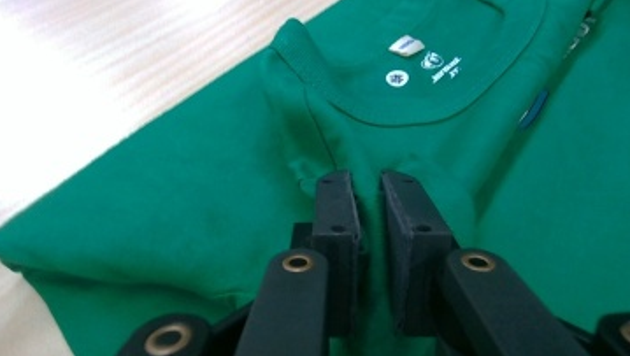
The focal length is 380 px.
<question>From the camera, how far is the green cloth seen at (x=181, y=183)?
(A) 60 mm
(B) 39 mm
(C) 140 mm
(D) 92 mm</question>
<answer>(C) 140 mm</answer>
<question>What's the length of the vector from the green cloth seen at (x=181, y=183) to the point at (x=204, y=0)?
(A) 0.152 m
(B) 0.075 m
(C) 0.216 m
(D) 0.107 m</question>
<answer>(A) 0.152 m</answer>
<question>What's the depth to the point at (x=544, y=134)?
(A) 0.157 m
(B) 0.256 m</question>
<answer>(A) 0.157 m</answer>
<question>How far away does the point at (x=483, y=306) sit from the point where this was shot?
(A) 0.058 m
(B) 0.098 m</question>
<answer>(A) 0.058 m</answer>
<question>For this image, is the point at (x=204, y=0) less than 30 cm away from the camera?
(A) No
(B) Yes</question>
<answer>(B) Yes</answer>
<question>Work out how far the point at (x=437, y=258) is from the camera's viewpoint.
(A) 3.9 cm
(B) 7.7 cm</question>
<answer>(B) 7.7 cm</answer>
